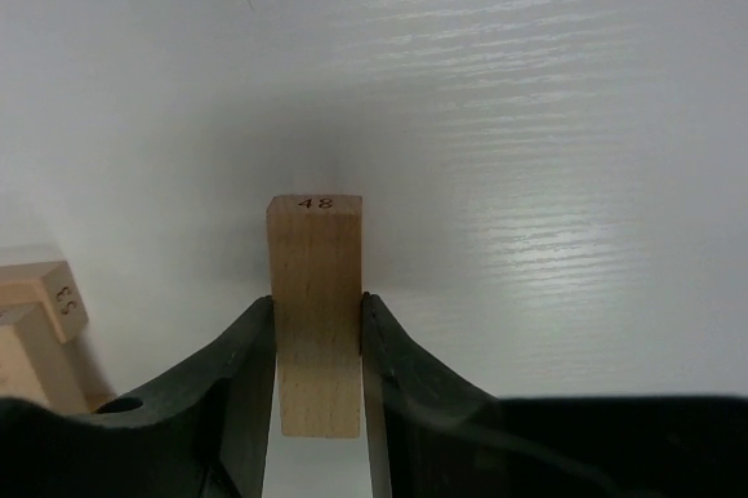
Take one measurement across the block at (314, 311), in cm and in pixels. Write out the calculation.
Actual size ≈ 7.3 cm
Opposite edges: (314, 195), (314, 436)
Apparent size = 436 − 195 = 241 px
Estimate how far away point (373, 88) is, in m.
0.142
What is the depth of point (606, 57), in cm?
13.3
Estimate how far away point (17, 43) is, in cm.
14.6
